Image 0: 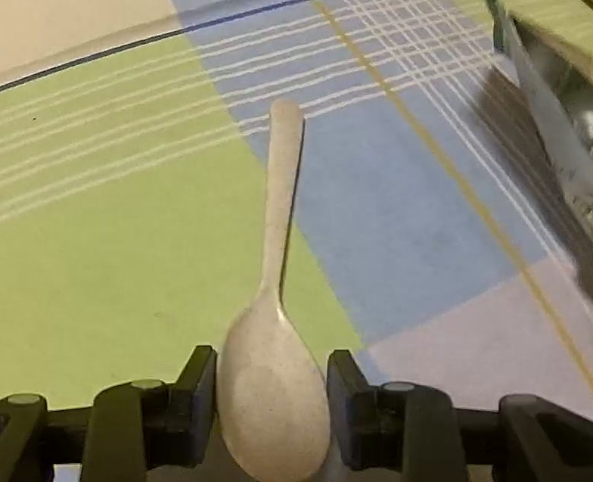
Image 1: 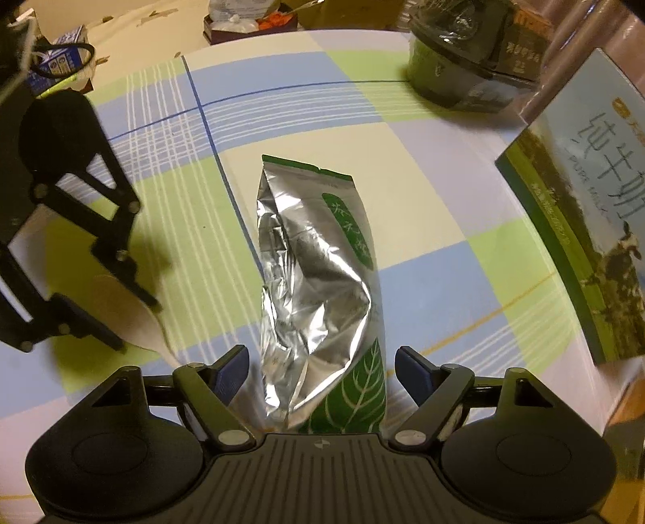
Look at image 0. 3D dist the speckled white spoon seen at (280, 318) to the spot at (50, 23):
0.20 m.
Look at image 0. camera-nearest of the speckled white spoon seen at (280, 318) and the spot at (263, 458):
The spot at (263, 458).
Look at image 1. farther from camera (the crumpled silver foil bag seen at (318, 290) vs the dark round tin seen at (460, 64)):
The dark round tin.
